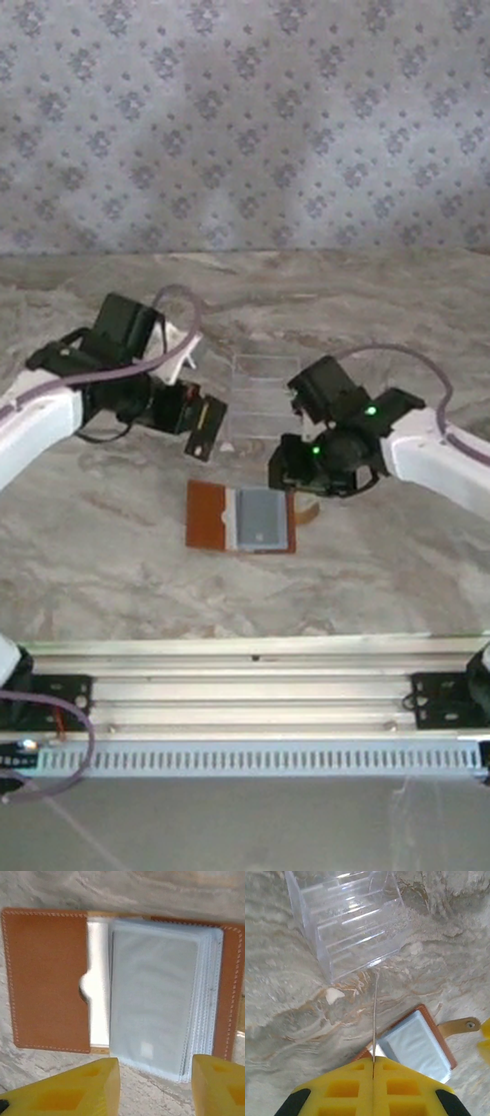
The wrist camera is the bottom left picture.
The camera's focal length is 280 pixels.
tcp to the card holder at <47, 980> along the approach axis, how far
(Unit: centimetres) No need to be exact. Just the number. 10
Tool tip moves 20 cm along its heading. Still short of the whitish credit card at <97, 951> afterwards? No
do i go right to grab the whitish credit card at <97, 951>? No
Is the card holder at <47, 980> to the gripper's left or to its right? left
